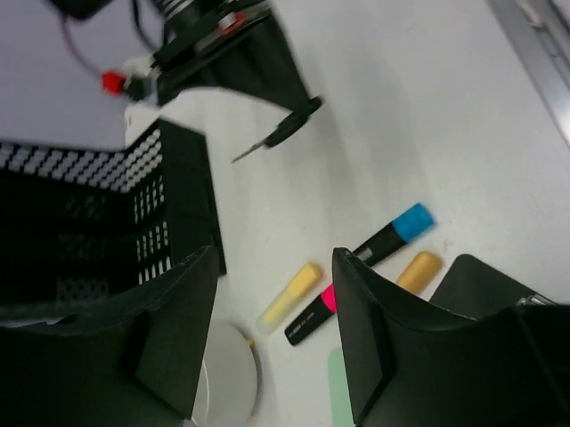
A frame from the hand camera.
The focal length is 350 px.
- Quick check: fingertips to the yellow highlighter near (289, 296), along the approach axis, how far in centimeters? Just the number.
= 10.8
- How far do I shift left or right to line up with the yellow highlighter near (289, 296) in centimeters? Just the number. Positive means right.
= +0.8
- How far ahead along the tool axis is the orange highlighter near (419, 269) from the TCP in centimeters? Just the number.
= 8.5
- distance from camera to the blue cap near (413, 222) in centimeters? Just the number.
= 33.6
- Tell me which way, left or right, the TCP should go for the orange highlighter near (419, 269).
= right
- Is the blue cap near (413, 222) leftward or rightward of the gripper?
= right
